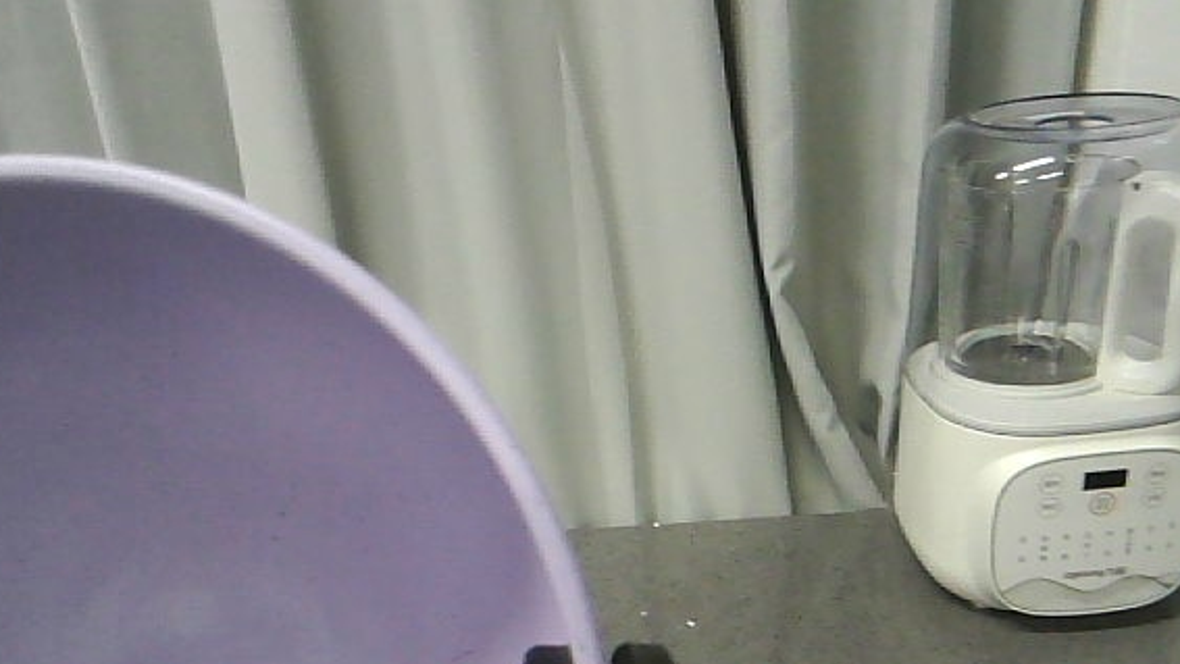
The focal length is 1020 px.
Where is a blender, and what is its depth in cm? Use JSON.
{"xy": [1060, 411], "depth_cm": 71.5}
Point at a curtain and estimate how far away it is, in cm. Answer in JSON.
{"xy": [560, 246], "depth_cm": 87.7}
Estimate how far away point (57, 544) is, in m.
0.17
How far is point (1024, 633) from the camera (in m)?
0.76
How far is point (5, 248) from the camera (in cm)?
13.5
